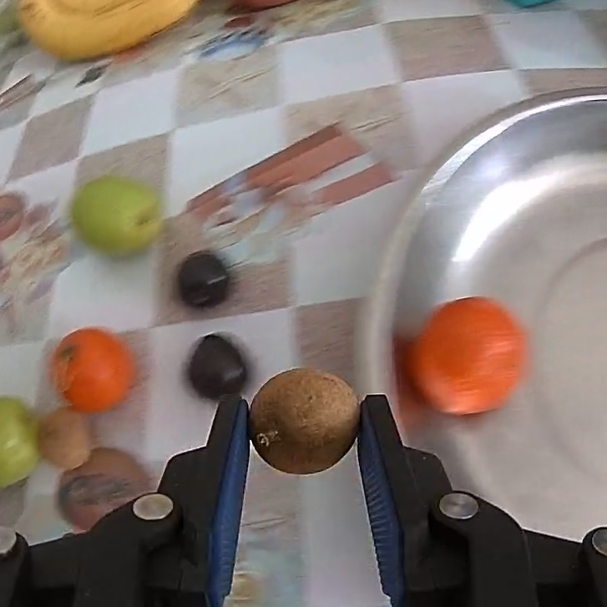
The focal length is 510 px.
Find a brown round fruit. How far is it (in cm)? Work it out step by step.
Pixel: (306, 412)
Edges: (305, 368), (305, 473)
Apparent span = 473 - 368 = 105 px
Physical span ~ 2.5 cm
Distance = focal length * physical span / apparent span = 510 * 2.5 / 105 = 12.1 cm
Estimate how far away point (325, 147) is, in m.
0.25
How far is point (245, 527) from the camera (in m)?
0.18
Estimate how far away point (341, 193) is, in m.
0.24
